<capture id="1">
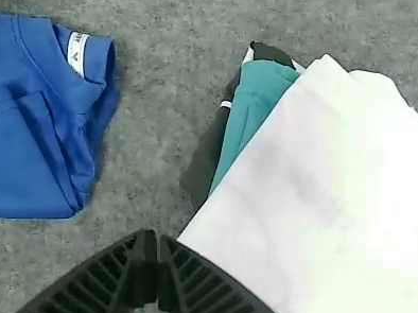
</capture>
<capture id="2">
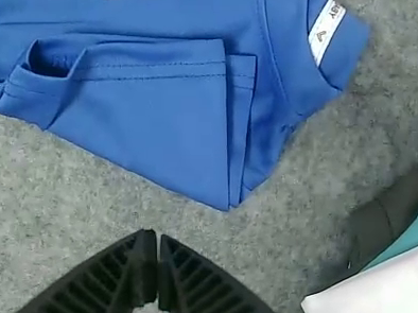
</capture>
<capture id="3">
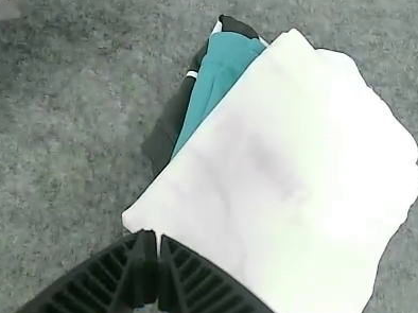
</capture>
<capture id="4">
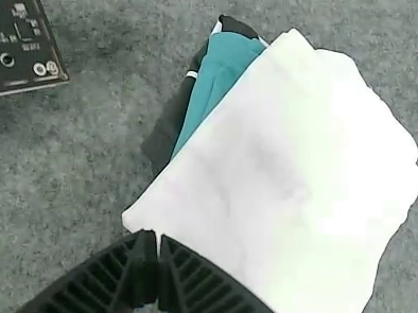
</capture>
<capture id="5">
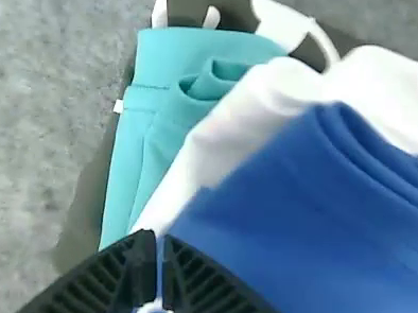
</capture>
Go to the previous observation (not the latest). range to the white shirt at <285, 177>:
30 centimetres
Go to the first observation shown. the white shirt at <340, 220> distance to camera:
29 centimetres
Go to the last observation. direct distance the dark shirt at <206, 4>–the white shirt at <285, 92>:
6 centimetres
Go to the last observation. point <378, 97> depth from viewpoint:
13 centimetres
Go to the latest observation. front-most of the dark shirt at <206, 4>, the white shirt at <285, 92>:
the white shirt
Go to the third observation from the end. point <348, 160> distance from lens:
31 centimetres
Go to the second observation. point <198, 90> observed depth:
24 centimetres
